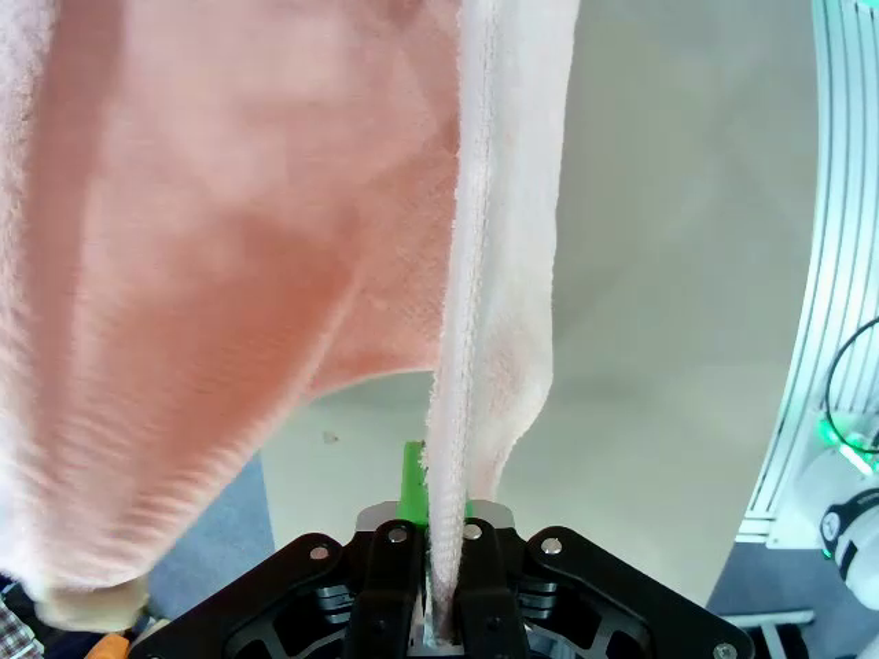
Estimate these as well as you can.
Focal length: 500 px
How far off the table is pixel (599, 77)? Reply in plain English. It's 0.0 cm up.
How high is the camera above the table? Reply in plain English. It's 46.7 cm up.
